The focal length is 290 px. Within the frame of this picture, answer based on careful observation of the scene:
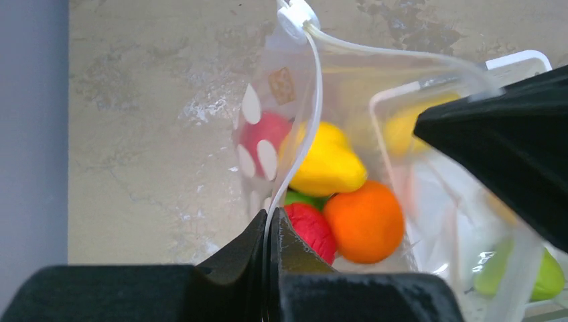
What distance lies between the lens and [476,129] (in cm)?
12.2

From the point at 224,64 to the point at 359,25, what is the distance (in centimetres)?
21.5

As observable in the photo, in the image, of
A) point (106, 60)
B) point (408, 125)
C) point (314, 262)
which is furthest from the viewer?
point (106, 60)

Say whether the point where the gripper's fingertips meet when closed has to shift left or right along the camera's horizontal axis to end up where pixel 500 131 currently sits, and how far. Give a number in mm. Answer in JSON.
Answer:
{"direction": "right", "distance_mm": 93}

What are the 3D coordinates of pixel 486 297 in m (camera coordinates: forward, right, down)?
(0.346, 0.241, 0.163)

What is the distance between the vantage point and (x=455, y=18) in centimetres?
42.4

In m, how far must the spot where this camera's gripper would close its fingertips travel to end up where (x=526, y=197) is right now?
0.11

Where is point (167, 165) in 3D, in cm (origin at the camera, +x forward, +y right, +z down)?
(44.2, -18.7, 0.3)

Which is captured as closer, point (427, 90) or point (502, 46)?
point (427, 90)

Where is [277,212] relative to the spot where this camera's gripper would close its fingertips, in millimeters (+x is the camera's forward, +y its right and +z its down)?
(-19, 3, -2)

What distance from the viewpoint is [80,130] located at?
46.1cm

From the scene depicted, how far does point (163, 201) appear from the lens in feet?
1.44

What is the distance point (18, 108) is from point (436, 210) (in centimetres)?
60.6

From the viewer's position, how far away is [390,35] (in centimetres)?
43.1

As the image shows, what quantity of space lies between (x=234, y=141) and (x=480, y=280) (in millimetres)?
374

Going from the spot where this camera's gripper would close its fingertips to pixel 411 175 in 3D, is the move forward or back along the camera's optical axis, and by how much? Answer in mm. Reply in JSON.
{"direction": "forward", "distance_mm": 236}

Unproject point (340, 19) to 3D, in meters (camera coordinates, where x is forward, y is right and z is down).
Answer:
(0.440, 0.080, -0.221)

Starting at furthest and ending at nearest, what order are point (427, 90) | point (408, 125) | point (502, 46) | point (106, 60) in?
point (106, 60)
point (502, 46)
point (408, 125)
point (427, 90)

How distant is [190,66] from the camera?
45.4cm

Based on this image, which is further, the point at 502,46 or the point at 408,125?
the point at 502,46

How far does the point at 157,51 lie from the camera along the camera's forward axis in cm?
46.1

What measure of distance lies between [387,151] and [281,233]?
312 mm

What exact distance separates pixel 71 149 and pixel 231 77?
11.19 inches

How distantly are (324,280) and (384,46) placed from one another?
46.2 cm

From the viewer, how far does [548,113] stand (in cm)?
9.6

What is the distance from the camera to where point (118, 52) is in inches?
18.40
